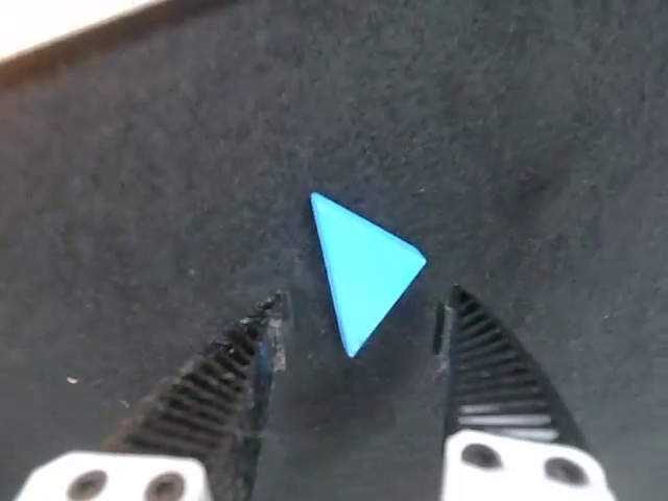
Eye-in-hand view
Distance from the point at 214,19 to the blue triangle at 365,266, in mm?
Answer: roughly 65mm
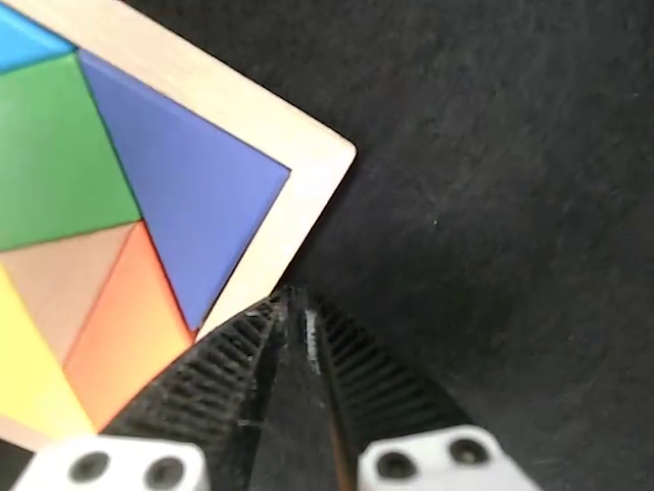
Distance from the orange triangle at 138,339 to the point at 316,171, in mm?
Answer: roughly 64mm
